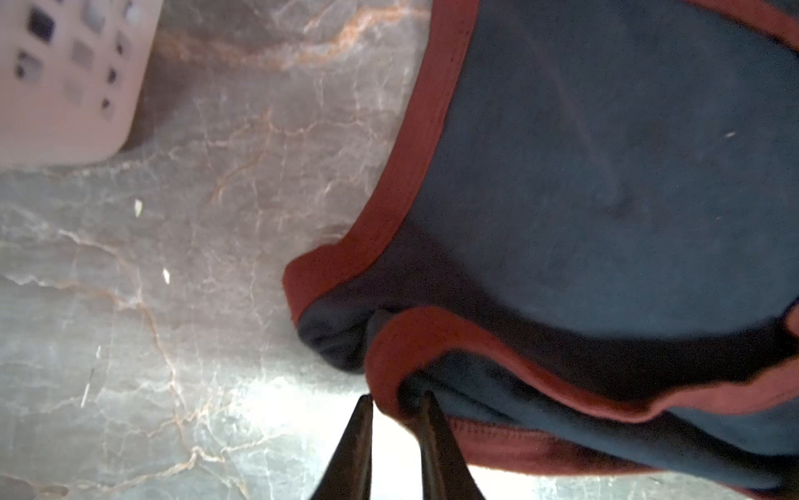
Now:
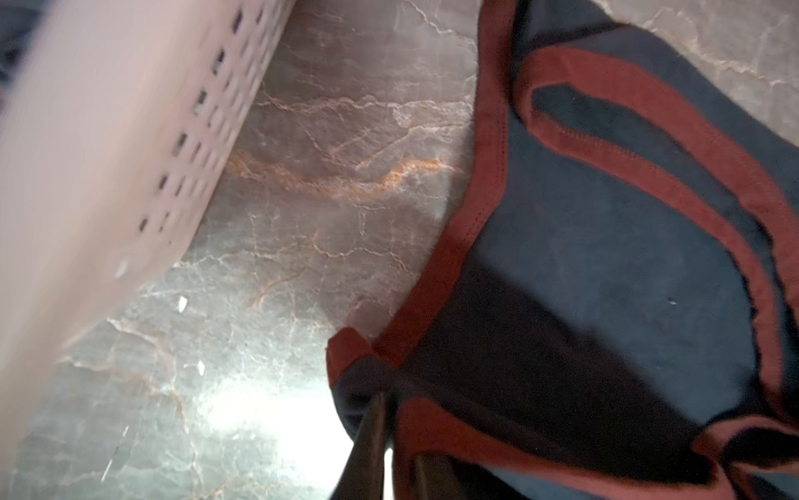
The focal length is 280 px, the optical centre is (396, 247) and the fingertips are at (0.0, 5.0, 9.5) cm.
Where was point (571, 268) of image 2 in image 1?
[584, 106]
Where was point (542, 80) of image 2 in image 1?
out of view
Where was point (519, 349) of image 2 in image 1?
[531, 215]
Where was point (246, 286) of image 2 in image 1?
[202, 180]
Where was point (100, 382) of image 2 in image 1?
[66, 300]
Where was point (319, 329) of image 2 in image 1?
[288, 220]
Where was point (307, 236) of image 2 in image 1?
[260, 115]
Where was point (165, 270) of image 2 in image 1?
[114, 171]
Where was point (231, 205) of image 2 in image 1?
[174, 92]
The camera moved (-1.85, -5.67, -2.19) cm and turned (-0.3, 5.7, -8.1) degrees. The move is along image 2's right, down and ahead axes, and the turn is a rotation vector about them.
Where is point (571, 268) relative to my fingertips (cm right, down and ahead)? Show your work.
In image 1: (584, 106)
Lens distortion: small
Corrected for the turn = (584, 106) rotated by (0.3, -5.7, 8.1) degrees = (563, 137)
Shift in y = 137 - 268 = -131 px
Pixels from centre = 137 - 247 = -110 px
Depth = (focal length * move down - pixels from centre * move ahead) / shift = (280 * (-5.67) - (-110) * (-2.19)) / (-131) = (-1587.6 - 240.9) / (-131) = -1828.5 / (-131) = 14.0 cm
Right of the camera = (x - centre x) * depth / focal length = (571 - 396) * 14.0 / 280 = 8.8 cm
Down from the camera = (y - centre y) * depth / focal length = (268 - 247) * 14.0 / 280 = 1.1 cm
Offset = (right, down, depth) - fingertips = (8.8, 1.1, 14.0) - (0.0, 5.0, 9.5) = (8.8, -3.9, 4.5) cm
Would the fingertips close on that exact spot? no
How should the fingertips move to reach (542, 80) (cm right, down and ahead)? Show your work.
In image 1: out of view, so can't triangulate
Estimated depth ≈ 13.7 cm
Right of the camera ≈ 7.1 cm
Down from the camera ≈ -7.6 cm
Offset = (right, down, depth) - fingertips = (7.1, -7.6, 13.7) - (0.0, 5.0, 9.5) = (7.1, -12.6, 4.2) cm
Would the fingertips close on that exact spot? no
